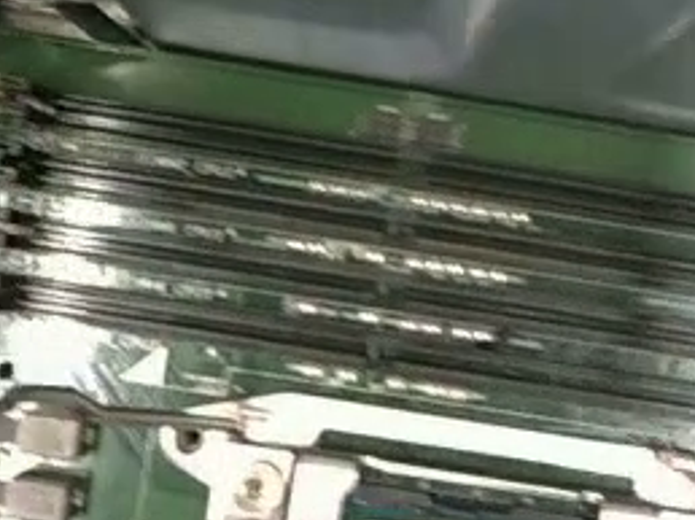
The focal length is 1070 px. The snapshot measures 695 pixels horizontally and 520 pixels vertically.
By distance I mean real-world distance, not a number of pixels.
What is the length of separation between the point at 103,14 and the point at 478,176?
0.07 m

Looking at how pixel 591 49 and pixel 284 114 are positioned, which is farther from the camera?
pixel 284 114

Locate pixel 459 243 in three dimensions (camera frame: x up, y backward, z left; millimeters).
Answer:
(3, -176, -18)

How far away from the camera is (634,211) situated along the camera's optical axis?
176mm

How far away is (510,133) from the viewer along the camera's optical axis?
17.7 centimetres

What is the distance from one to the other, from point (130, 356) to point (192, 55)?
0.168 ft

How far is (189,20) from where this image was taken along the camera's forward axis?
173 millimetres

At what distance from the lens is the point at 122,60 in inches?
6.99

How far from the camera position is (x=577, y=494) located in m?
0.17

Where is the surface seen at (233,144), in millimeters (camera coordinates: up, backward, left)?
(19, -177, 19)

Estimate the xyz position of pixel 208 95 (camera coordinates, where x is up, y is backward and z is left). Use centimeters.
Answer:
(2.7, -17.7, 2.3)

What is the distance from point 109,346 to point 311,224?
39 millimetres

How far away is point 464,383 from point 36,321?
0.234ft

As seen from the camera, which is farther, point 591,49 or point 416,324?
point 416,324

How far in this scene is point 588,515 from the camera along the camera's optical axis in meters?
0.17

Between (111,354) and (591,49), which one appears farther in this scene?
(111,354)

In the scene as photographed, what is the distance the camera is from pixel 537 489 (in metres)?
0.17

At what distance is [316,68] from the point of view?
0.18 m

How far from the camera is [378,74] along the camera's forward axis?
6.99 inches

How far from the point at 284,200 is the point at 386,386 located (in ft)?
0.11
